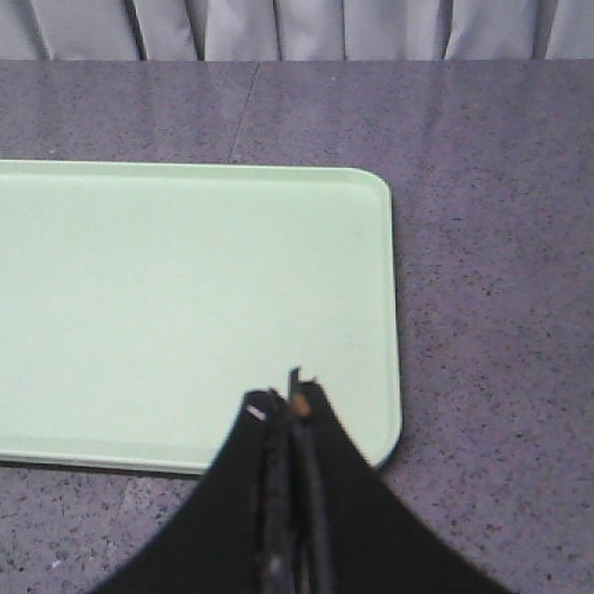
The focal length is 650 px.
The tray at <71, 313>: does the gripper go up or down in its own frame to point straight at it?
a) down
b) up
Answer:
a
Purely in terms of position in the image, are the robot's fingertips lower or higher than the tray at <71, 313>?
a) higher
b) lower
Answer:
b
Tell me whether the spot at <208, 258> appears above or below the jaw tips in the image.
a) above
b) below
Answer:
a
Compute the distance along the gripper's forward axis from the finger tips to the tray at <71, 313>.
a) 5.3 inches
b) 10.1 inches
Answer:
b
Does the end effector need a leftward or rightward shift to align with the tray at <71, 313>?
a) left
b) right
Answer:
a
